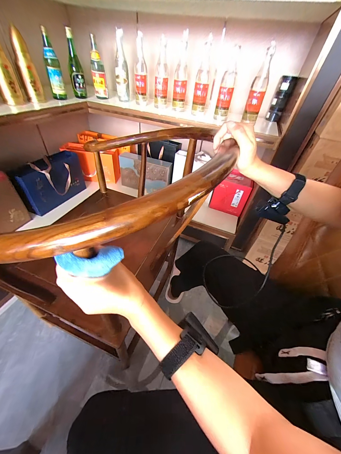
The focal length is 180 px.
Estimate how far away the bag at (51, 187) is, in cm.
105.7
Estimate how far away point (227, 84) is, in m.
0.789
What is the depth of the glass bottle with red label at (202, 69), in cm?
85.2
